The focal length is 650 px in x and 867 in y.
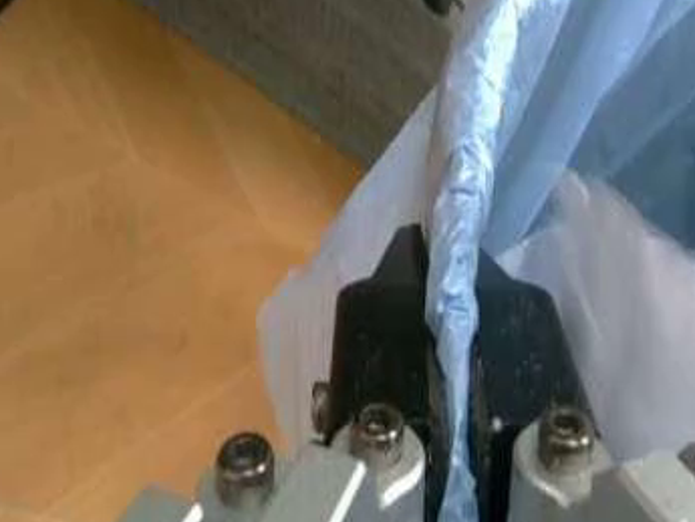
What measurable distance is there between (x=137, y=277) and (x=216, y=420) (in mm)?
174

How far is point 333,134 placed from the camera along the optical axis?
3.699 feet

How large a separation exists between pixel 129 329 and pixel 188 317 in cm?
7.9

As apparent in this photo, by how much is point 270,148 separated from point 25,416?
0.480m

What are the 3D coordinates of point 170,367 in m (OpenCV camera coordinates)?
(-0.226, 0.103, 0.846)

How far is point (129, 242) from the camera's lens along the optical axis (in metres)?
0.874

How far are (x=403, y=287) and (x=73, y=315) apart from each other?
2.550ft

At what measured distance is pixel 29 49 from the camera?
894mm

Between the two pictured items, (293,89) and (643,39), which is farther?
(293,89)

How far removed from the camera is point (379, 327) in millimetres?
101

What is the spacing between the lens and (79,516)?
0.730m

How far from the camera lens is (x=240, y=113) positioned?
1.053 meters

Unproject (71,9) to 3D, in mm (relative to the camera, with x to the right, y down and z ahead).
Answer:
(-394, -270, 951)

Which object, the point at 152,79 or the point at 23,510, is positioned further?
the point at 152,79

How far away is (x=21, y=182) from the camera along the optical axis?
0.826 m

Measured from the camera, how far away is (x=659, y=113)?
0.169 meters

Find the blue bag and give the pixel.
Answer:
[488,164]

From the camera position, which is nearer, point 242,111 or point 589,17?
point 589,17
